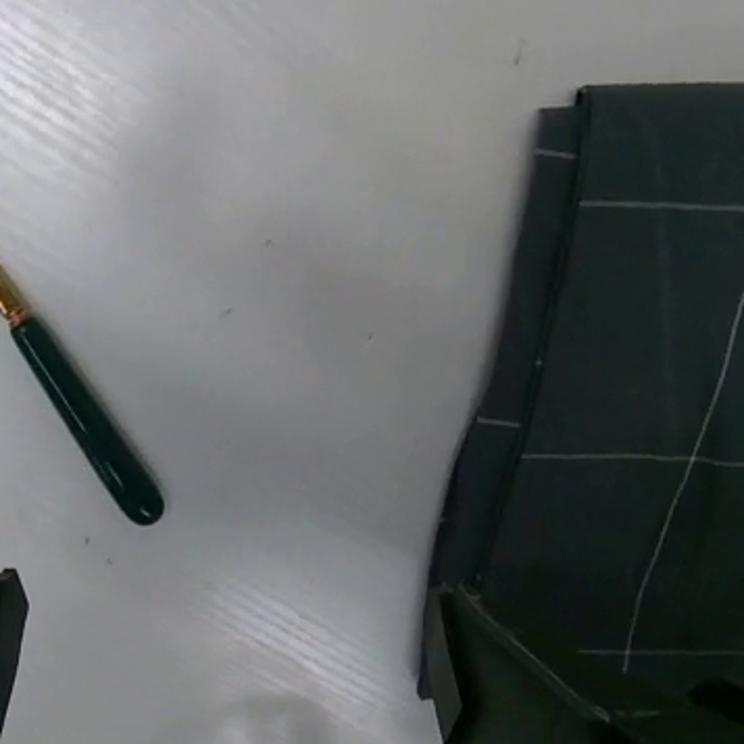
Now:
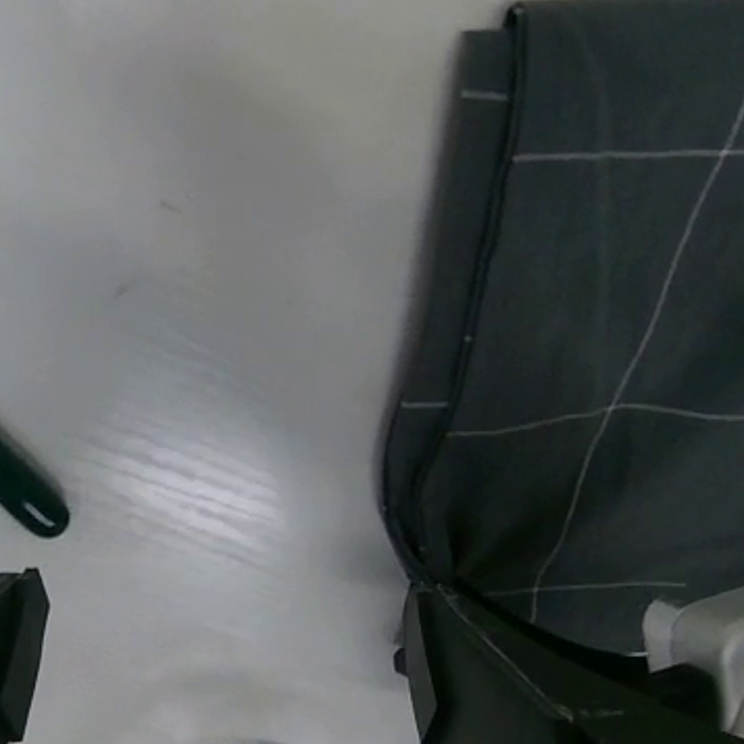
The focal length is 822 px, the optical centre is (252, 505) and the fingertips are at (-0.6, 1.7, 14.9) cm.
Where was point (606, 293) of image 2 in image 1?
[674, 334]
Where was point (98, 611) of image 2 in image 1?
[179, 613]
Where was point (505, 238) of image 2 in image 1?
[573, 273]
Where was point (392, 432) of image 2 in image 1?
[465, 448]
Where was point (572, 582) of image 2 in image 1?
[662, 645]
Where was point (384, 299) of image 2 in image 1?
[472, 326]
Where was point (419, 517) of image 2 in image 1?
[487, 547]
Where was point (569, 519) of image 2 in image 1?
[652, 566]
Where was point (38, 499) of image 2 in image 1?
[137, 487]
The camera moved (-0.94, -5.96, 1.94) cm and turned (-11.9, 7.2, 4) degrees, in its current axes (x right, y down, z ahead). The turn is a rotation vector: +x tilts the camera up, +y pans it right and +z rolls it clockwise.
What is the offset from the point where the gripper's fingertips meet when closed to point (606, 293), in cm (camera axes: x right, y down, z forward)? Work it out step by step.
In image 1: (674, 334)
Lens distortion: small
With the camera's turn undone = (674, 334) rotated by (11.9, -7.2, -4) degrees = (556, 133)
Shift in y = 133 - 293 = -160 px
Pixels from centre = 133 - 505 = -372 px
Depth = (focal length × move down - pixels from centre × move ahead) / shift = (822 × (-5.96) - (-372) × 1.94) / (-160) = (-4899.12 - (-721.68)) / (-160) = -4177.44 / (-160) = 26.1 cm
Right of the camera = (x - centre x) × depth / focal length = (606 - 252) × 26.1 / 822 = 11.2 cm
Down from the camera = (y - centre y) × depth / focal length = (293 - 505) × 26.1 / 822 = -6.7 cm
Offset = (right, down, depth) - fingertips = (11.2, -6.7, 26.1) - (-0.6, 1.7, 14.9) = (11.8, -8.4, 11.2) cm
Would closing now pinch that exact spot? no
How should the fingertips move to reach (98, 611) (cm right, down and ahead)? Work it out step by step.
In image 1: (179, 613)
Lens distortion: small
With the camera's turn undone = (179, 613) rotated by (11.9, -7.2, -4) degrees = (76, 450)
Shift in y = 450 - 611 = -161 px
Pixels from centre = 450 - 505 = -55 px
Depth = (focal length × move down - pixels from centre × move ahead) / shift = (822 × (-5.96) - (-55) × 1.94) / (-161) = (-4899.12 - (-106.7)) / (-161) = -4792.42 / (-161) = 29.8 cm
Right of the camera = (x - centre x) × depth / focal length = (98 - 252) × 29.8 / 822 = -5.6 cm
Down from the camera = (y - centre y) × depth / focal length = (611 - 505) × 29.8 / 822 = 3.8 cm
Offset = (right, down, depth) - fingertips = (-5.6, 3.8, 29.8) - (-0.6, 1.7, 14.9) = (-5.0, 2.1, 14.9) cm
Would closing now pinch that exact spot? no
